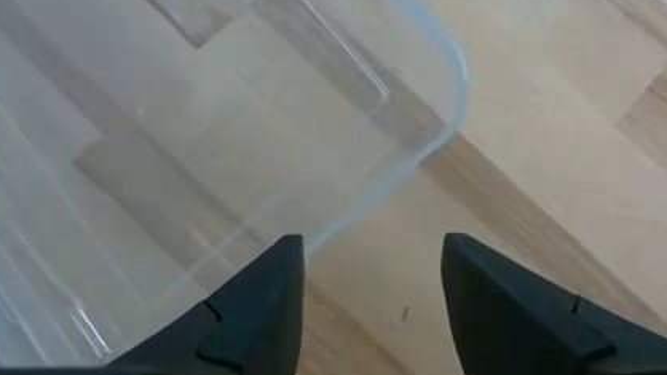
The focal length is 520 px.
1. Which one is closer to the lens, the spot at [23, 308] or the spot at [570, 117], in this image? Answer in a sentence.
It looks like the spot at [23, 308] is nearer.
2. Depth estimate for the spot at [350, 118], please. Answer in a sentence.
It's about 18.4cm away.
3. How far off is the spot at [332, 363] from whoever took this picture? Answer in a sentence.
The camera is 16.7cm from the spot at [332, 363].
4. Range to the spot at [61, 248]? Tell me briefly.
16.8cm, roughly.
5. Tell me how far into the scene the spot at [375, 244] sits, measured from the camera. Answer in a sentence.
It's 17.6cm away.
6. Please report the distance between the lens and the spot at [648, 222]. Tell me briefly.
Estimated at 18.4cm.
